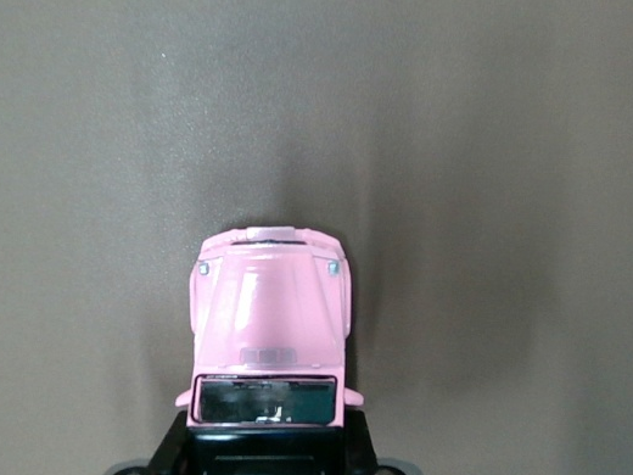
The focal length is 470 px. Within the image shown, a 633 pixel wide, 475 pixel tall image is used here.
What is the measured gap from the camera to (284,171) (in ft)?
0.53

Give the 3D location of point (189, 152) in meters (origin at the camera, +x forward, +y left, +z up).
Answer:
(0.161, 0.044, 0.029)

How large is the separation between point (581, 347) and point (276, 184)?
12.7 cm

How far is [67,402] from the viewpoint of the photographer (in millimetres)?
169

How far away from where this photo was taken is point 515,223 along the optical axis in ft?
0.54

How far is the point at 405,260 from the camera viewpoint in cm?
16.6

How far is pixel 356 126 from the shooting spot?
15.8cm

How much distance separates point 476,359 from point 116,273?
13.3 centimetres

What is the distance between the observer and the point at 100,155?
160 mm

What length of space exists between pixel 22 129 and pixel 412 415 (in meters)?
0.17

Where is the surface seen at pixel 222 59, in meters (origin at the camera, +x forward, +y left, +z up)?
(0.158, 0.031, 0.059)

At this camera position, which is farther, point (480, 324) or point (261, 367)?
point (480, 324)

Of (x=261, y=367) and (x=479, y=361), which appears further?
(x=479, y=361)

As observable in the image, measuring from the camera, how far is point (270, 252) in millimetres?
145

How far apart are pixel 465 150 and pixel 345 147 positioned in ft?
0.13

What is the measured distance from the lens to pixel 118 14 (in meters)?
0.16

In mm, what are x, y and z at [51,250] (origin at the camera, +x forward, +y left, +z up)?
(162, 94, -4)

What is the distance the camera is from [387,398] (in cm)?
17.2

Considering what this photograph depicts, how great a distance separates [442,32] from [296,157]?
0.203ft

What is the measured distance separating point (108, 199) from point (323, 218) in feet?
0.24

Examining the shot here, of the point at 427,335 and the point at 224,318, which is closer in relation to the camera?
the point at 224,318
